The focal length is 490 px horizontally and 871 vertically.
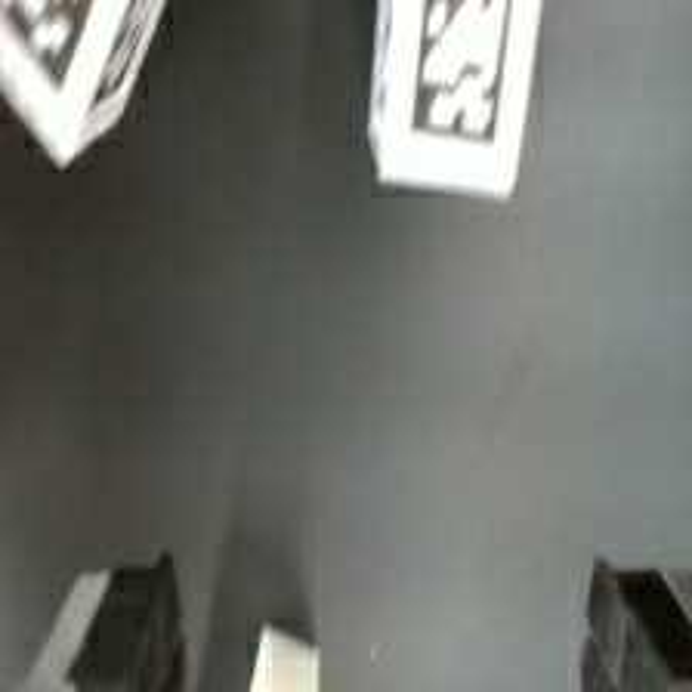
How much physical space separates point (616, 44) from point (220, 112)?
0.111 meters

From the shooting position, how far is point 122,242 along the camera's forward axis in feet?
0.463

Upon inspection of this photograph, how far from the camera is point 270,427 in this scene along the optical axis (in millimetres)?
157

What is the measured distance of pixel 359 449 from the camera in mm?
161

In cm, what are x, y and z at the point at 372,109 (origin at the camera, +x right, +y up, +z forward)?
(0.6, 3.6, 13.4)

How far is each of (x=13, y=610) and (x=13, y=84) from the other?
113mm

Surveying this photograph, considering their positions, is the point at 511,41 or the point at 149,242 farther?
the point at 149,242

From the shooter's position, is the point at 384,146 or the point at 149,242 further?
the point at 149,242

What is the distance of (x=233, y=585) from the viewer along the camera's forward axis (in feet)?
0.556

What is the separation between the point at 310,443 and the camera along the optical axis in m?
0.159

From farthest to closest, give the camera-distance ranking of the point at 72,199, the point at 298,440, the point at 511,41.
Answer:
the point at 298,440 > the point at 72,199 > the point at 511,41

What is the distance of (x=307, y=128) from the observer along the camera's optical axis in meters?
0.137

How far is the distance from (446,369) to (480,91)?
6.1 cm

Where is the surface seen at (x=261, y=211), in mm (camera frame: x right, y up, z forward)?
(-26, 21, 141)

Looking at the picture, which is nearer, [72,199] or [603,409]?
[72,199]

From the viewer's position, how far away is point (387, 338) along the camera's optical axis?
0.152 metres

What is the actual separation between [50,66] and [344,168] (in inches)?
2.82

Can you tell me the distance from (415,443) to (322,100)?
2.71 inches

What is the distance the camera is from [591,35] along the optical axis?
0.136 meters

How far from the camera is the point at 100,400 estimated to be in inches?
5.96

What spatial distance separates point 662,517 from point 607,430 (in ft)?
0.105

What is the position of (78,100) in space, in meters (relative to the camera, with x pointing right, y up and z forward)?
(-0.058, 0.029, 0.104)

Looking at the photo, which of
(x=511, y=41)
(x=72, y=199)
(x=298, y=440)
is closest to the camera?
(x=511, y=41)
